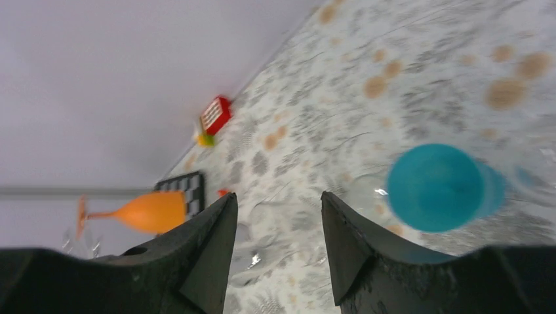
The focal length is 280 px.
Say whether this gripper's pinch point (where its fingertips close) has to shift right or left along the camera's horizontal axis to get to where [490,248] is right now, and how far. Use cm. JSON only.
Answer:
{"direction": "right", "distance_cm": 2.6}

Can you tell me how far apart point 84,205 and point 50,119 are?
0.329 metres

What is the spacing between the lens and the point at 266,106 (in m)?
0.671

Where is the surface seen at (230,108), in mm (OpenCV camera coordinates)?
(-137, -142, 773)

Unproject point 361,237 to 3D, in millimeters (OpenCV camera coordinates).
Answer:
(24, 23, 84)

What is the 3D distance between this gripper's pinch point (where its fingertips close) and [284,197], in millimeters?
460

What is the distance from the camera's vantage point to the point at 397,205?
0.907 feet

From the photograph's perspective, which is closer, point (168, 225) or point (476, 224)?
point (476, 224)

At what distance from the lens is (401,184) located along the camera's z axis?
27.8 cm

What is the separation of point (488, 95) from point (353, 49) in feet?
0.776

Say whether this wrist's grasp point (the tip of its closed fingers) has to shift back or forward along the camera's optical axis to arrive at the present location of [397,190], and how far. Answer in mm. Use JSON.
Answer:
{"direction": "forward", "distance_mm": 129}

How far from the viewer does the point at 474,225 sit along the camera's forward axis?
1.197 feet

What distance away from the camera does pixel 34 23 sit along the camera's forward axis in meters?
0.470

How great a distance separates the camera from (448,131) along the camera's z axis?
397 mm

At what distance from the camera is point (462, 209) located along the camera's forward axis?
23.7 centimetres

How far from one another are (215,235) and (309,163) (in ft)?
1.559

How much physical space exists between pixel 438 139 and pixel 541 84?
0.124 metres

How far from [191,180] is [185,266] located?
80.8 cm

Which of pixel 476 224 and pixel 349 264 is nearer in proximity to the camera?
pixel 349 264

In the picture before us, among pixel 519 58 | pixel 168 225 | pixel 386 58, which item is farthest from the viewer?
pixel 168 225

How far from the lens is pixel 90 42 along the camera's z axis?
527mm

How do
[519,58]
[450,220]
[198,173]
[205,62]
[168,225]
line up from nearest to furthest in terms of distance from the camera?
1. [450,220]
2. [519,58]
3. [168,225]
4. [205,62]
5. [198,173]

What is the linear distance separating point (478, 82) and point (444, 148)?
0.650ft

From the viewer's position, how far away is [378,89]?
0.476m

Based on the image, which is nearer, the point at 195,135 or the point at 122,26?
the point at 122,26

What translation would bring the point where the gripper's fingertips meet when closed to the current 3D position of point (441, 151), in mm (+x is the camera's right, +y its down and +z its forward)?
(145, -26, 103)

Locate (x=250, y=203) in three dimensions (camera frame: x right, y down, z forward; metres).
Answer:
(-0.071, 0.104, 0.679)
